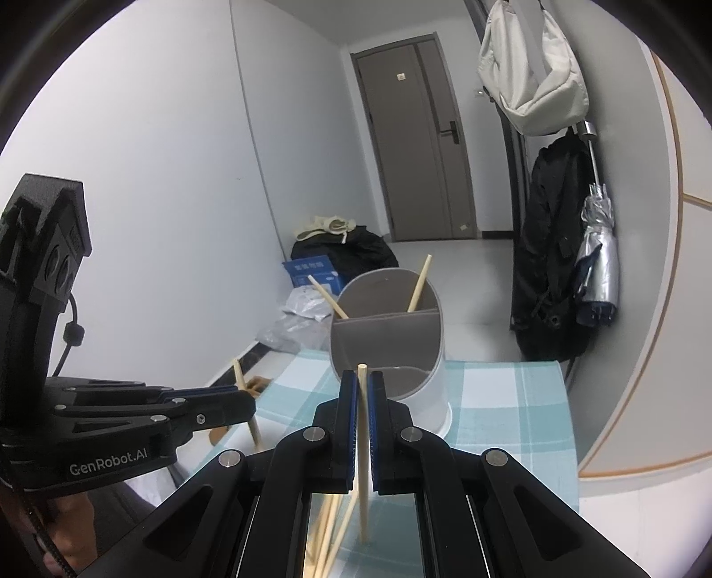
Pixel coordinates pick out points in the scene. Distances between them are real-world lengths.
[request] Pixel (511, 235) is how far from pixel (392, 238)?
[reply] Just about 118 centimetres.
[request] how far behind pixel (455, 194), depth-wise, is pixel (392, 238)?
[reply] I'd say 47 centimetres.
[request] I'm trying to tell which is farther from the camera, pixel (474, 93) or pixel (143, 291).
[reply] Pixel (474, 93) sits farther back.
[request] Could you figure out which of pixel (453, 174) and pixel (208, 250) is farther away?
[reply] My answer is pixel (453, 174).
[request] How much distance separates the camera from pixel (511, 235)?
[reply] Pixel (511, 235) sits about 213 centimetres away.
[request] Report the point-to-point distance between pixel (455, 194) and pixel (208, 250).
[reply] Roughly 207 centimetres in a straight line.
